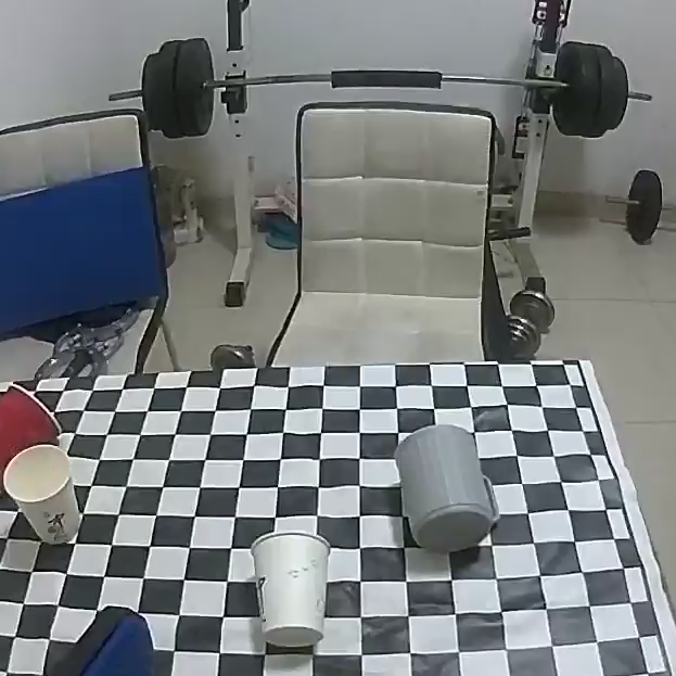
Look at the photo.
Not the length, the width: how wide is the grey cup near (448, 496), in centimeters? The grey cup near (448, 496): about 8.6 cm.
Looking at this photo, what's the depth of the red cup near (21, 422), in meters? Looks like 0.687 m.
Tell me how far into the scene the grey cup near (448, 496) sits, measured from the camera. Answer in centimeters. Roughly 64.8 cm from the viewpoint.
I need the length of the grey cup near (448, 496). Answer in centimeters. That's around 13.0 cm.
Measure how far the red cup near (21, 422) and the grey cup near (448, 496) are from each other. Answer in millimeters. The distance is about 506 mm.
